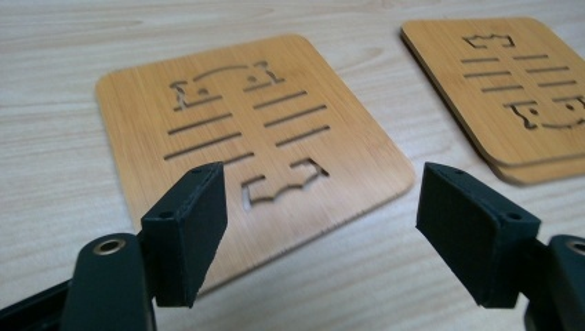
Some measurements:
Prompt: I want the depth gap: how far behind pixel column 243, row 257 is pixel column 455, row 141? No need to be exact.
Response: 2 inches

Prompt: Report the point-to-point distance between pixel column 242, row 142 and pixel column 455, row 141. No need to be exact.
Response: 5 inches

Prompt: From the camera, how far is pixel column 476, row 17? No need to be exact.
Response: 11 inches

